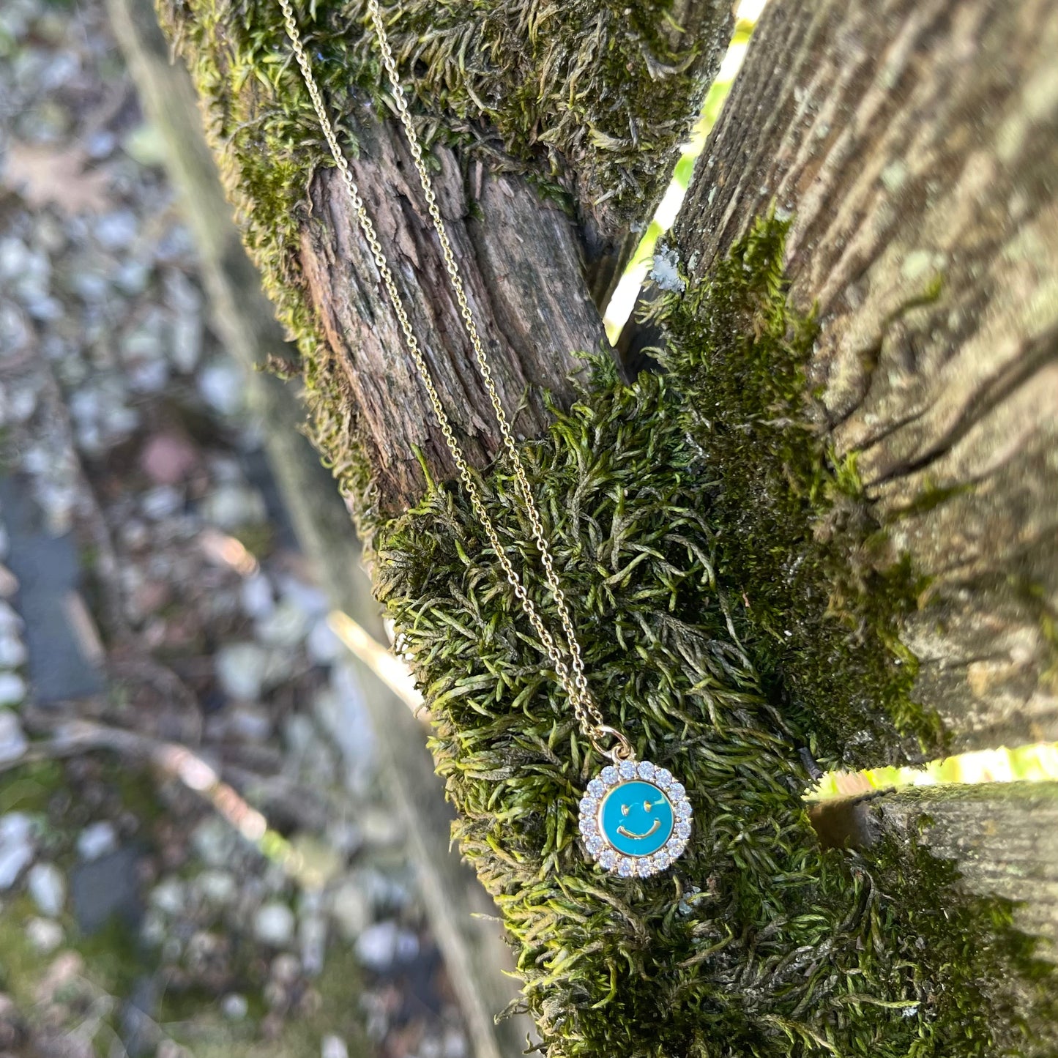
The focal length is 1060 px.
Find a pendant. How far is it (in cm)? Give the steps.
Pixel: (635, 819)
Edge pixels: (632, 761), (638, 877)
Size in pixels = √((638 - 632)² + (877 - 761)²) = 116 px
Real size ≈ 1.2 cm
Distance from the camera = focal length · real size / size in pixels = 1060 · 1.2 / 116 = 11.0 cm
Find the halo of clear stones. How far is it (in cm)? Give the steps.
Pixel: (600, 840)
Edge pixels: (632, 877), (638, 762)
Size in pixels = √((638 - 632)² + (877 - 762)²) = 115 px
Real size ≈ 1.2 cm
Distance from the camera = focal length · real size / size in pixels = 1060 · 1.2 / 115 = 11.1 cm
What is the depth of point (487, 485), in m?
0.120
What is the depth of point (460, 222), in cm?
12.2
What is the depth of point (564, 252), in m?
0.122
